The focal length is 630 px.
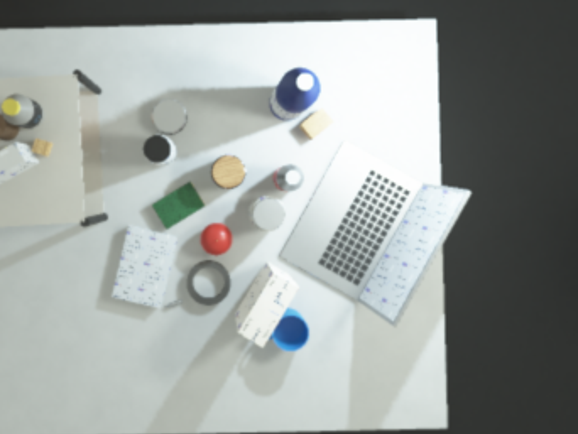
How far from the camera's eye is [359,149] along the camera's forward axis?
1.539 metres

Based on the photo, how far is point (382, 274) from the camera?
150.7 cm

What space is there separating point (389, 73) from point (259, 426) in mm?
915

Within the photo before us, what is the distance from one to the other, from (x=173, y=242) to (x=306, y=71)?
51.8 cm

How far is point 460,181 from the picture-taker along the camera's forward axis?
7.279ft

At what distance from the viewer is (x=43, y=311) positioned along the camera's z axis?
1481mm

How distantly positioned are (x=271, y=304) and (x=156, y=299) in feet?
1.016

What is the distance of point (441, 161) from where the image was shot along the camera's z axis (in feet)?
7.244

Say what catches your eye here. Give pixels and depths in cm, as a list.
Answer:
- book [144, 265]: 147.5 cm
- jar [227, 171]: 141.9 cm
- laptop [372, 230]: 155.1 cm

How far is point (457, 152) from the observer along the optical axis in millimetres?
2213

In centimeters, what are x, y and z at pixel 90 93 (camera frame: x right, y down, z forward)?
(-48.1, -29.9, 146.3)

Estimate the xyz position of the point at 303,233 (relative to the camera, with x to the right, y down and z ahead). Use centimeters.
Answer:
(3.2, 4.0, 153.3)

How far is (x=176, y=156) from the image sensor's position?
4.923 ft

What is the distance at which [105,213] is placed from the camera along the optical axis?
1.480 metres
